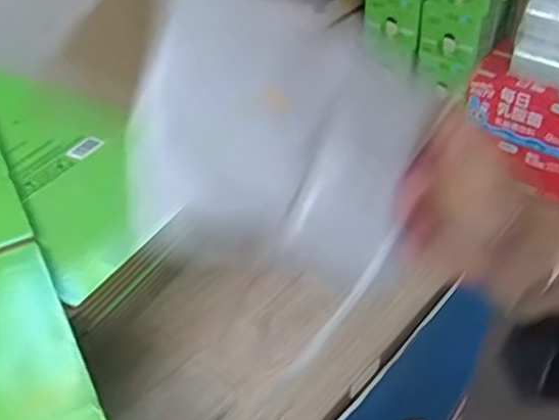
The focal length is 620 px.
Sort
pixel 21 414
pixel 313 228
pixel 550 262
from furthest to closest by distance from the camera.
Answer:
pixel 21 414, pixel 550 262, pixel 313 228

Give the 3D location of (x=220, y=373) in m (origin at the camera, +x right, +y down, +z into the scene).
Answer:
(-0.059, 0.167, 0.645)

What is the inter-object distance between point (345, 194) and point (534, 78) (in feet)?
6.05

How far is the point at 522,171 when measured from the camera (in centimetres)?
198.7

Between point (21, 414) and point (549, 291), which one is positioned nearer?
point (549, 291)

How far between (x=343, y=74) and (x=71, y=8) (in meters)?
1.78

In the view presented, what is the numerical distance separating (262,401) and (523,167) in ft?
5.34

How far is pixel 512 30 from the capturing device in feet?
6.33

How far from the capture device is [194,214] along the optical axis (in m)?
0.20

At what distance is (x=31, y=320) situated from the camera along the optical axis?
21.44 inches

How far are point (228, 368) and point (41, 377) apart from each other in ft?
0.64

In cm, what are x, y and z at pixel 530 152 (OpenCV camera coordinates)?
(82.2, -18.7, 195.8)

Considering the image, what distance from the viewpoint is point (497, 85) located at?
1929 millimetres

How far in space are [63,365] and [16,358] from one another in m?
0.04

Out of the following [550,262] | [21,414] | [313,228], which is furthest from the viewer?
[21,414]

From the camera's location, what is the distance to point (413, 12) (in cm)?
201.2

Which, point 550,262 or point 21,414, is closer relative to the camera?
point 550,262

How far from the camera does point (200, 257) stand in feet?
0.66

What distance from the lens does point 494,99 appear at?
193.4cm

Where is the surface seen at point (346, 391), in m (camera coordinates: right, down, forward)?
(0.066, 0.177, 0.599)

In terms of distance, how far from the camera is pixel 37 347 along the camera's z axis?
1.729 ft

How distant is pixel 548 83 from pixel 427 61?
412 mm

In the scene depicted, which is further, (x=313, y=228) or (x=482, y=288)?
(x=482, y=288)
